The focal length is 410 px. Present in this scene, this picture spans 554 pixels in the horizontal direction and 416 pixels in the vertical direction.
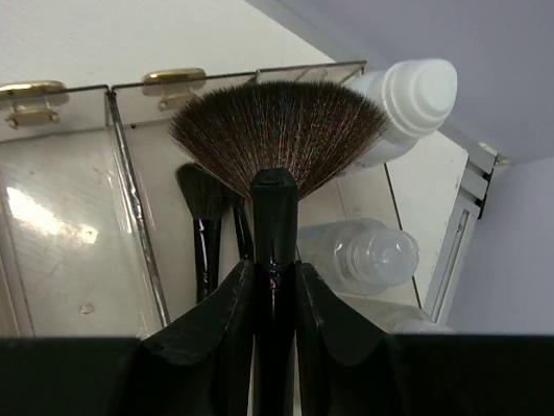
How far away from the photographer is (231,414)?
0.071 meters

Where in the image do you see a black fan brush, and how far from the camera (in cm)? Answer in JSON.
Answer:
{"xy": [278, 141], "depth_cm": 15.3}

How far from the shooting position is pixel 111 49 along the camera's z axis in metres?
0.269

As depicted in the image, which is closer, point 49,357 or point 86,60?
point 49,357

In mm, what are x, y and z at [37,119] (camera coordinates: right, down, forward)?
(-129, -48, 219)

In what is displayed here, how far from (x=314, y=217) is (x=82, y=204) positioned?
16.0cm

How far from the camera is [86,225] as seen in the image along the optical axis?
0.822 ft

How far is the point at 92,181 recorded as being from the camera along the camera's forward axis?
0.255 m

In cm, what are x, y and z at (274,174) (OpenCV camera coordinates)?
(-0.1, -1.2, 14.8)

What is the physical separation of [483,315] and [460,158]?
14.3cm

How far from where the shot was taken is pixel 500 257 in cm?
37.9

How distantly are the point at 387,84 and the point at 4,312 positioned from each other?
23.4cm

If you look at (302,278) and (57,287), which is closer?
(302,278)

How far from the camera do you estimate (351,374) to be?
4.5 cm

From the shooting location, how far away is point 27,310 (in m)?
0.233

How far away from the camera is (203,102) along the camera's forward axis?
0.521 ft

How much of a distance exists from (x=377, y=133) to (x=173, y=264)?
16.5cm

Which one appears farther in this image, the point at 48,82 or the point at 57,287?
the point at 57,287
